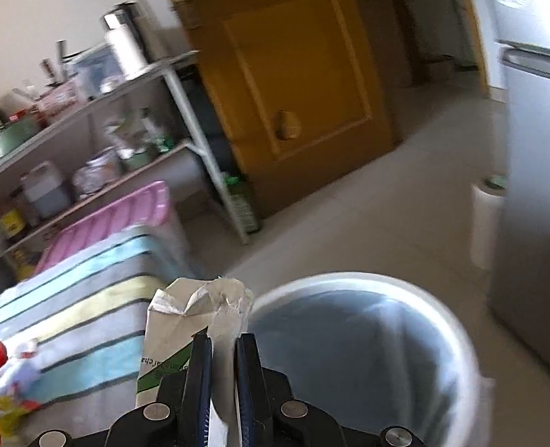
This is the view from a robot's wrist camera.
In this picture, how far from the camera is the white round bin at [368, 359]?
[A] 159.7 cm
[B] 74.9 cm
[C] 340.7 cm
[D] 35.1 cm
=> D
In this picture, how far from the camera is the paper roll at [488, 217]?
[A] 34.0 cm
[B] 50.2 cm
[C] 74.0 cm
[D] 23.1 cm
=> C
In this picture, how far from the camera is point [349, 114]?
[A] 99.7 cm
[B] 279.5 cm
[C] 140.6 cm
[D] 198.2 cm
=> C
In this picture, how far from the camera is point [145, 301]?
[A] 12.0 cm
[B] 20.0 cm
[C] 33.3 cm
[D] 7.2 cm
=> C
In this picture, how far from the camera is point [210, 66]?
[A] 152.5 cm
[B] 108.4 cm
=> B
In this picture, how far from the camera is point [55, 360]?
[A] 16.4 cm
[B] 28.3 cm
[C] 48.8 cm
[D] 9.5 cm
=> B
